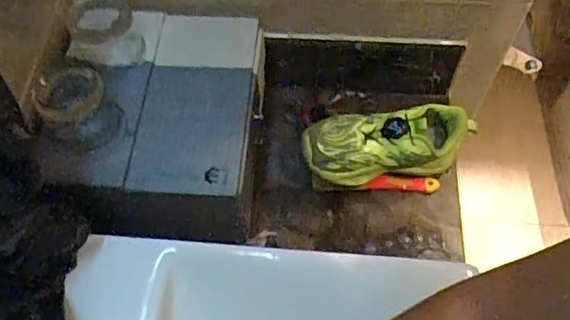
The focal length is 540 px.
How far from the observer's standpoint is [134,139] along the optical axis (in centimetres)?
57.9

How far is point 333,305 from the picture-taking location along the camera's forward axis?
1.773 ft

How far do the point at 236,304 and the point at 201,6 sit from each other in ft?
1.209

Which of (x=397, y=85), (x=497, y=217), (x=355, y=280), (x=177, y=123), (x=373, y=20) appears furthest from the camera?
(x=497, y=217)

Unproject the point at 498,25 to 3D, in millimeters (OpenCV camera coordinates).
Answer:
(282, -177, 713)

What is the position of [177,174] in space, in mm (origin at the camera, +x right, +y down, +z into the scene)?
(-112, 15, 563)

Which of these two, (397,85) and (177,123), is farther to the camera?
(397,85)

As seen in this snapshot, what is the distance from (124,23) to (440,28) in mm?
395

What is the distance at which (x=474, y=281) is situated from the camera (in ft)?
1.241

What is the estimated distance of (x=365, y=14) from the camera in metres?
0.669

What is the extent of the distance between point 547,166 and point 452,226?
0.912 metres

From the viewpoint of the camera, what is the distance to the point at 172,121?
1.967ft

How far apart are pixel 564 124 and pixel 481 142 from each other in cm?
24.3

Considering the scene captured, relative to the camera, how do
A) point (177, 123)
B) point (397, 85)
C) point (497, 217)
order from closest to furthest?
point (177, 123), point (397, 85), point (497, 217)

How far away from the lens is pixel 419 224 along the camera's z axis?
27.18 inches

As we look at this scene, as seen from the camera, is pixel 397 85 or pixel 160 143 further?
pixel 397 85

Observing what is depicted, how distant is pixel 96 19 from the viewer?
619 mm

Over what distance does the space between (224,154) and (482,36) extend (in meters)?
0.387

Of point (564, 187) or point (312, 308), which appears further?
point (564, 187)

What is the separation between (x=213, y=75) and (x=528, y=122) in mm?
1045

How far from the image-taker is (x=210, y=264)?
1.757 ft

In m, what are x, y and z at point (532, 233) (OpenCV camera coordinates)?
(0.691, 0.205, 1.506)

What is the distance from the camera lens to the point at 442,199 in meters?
0.699
